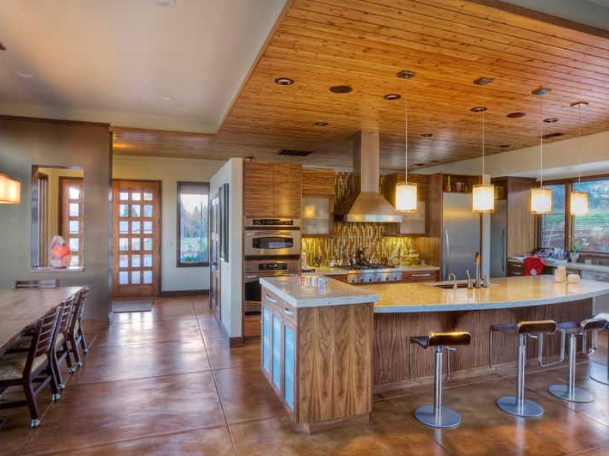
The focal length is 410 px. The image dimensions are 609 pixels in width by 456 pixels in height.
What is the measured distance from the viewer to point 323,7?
246cm

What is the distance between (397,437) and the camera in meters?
2.94

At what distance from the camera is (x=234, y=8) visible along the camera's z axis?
305 centimetres

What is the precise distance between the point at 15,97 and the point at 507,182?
767 cm

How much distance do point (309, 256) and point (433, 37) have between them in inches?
176

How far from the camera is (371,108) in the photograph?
4.57 m

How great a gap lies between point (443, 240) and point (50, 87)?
6023mm

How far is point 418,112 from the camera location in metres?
4.67

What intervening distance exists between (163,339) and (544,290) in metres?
4.57

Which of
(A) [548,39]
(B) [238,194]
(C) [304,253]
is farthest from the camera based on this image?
(C) [304,253]

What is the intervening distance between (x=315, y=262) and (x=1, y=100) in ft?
16.2

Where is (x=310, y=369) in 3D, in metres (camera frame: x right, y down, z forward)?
(0.05, 1.04, 3.01)

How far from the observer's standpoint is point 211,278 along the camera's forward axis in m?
7.51

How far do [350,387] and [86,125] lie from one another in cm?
521

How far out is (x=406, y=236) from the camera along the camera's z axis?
720 cm

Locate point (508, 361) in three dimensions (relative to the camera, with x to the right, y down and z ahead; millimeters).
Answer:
(2144, 1402, 4183)

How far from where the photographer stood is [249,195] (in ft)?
17.8

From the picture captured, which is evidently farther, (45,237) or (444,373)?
(45,237)

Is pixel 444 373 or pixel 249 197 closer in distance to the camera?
pixel 444 373

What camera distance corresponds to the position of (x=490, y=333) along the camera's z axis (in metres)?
4.01

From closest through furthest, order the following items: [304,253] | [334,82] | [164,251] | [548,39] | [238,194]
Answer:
[548,39]
[334,82]
[238,194]
[304,253]
[164,251]

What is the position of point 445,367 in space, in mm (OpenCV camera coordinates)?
(1371, 1357, 3913)
